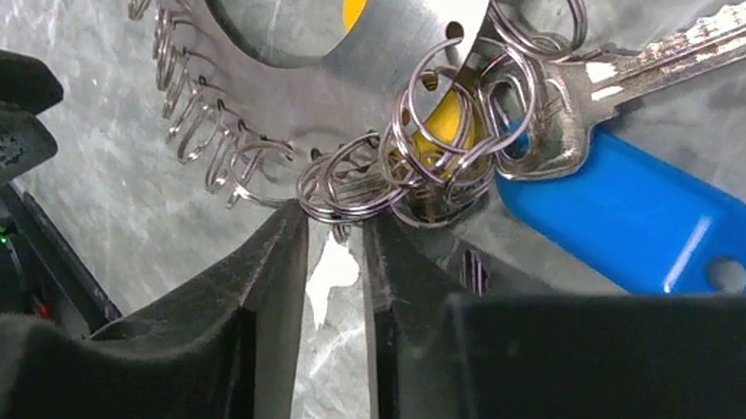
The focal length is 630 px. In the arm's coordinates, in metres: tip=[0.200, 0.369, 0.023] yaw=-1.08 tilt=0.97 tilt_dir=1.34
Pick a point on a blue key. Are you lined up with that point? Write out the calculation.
Blue key: pixel (651, 225)
Where the gripper would land if lowered straight down: (335, 213)
Offset right in the picture ~ 0.070 m
Offset up in the picture ~ 0.018 m
Picture right, in the arm's axes = (cos(yaw), sin(yaw)) = (cos(-1.08), sin(-1.08)) = (0.471, -0.882)
Picture up, in the arm's axes = (-sin(yaw), cos(yaw)) = (0.882, 0.471)
Move = offset right * picture right + offset up * picture up = 0.070 * (0.471, -0.882) + 0.018 * (0.882, 0.471) = (0.049, -0.053) m
Target = tip + move = (0.200, 0.369) + (0.049, -0.053) = (0.249, 0.316) m
Distance to move = sqrt(0.049**2 + (-0.053)**2) = 0.072 m
Lined up (within 0.02 m)? 0.072 >= 0.02, so no
